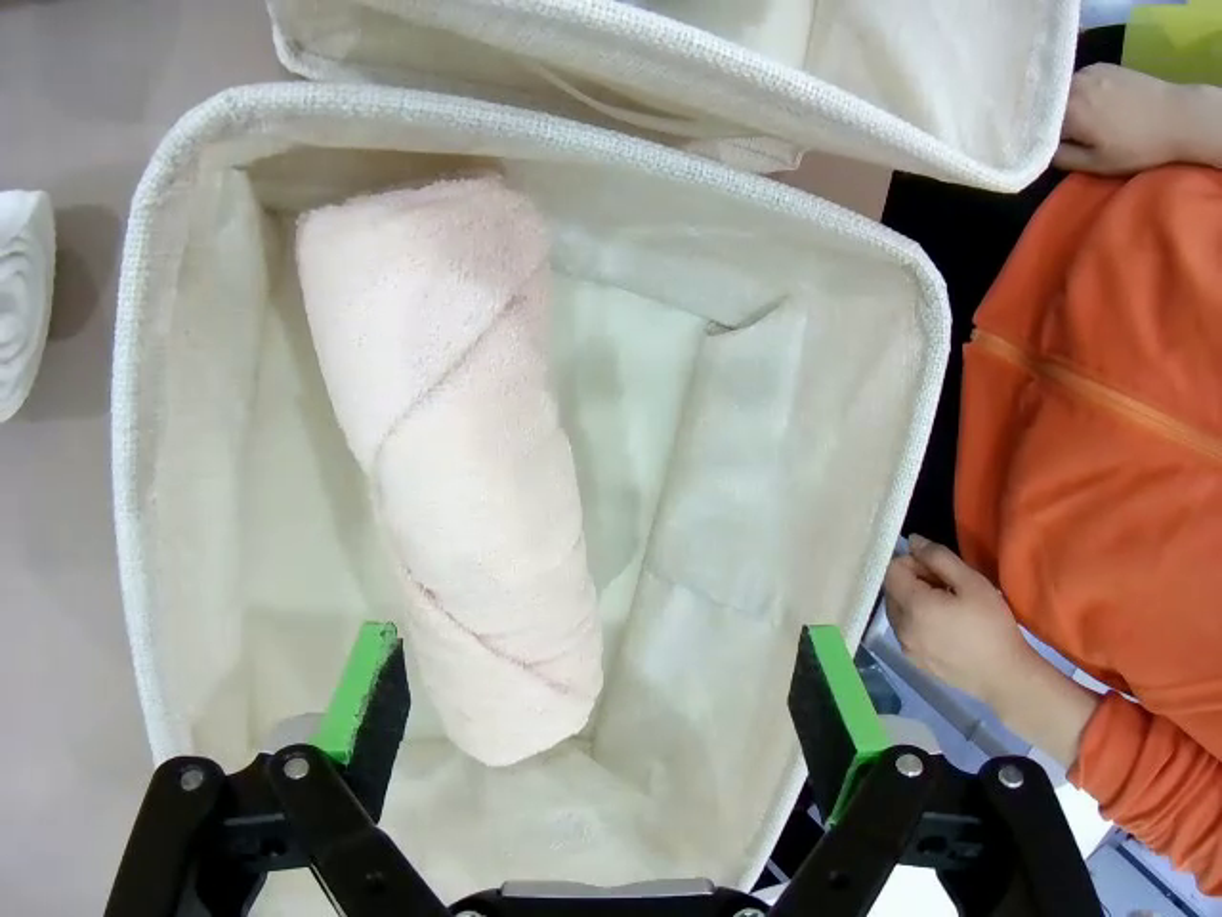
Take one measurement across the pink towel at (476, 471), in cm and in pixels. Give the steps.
True span ~ 6.4 cm
Opposite edges: (370, 492), (571, 454)
Apparent span = sqrt((571 - 370)**2 + (492 - 454)**2) = 205 px
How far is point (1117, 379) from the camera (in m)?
0.344
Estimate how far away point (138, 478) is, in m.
0.125
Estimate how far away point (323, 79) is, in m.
0.197
